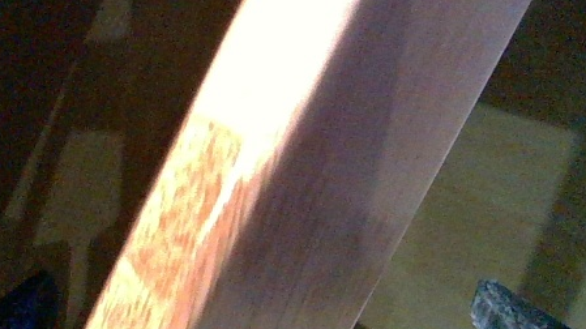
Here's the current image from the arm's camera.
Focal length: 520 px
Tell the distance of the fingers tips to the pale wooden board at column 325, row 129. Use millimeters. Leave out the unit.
40

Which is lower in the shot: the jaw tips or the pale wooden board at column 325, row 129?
the jaw tips

